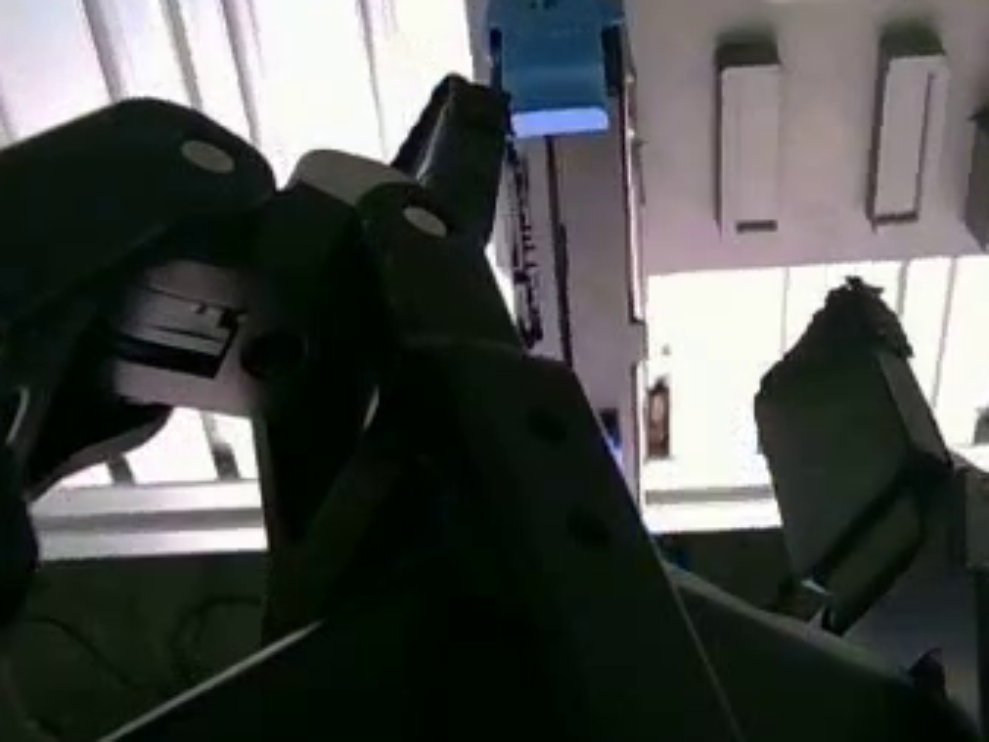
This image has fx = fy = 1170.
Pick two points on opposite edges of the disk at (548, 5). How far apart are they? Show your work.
Physical span ≈ 2.3 cm
Edges: (488, 10), (619, 0)
Apparent span = sqrt((619 - 488)^2 + (10 - 0)^2) = 131 px
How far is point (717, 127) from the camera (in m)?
0.349
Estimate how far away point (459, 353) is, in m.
0.091
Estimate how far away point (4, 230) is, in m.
0.083
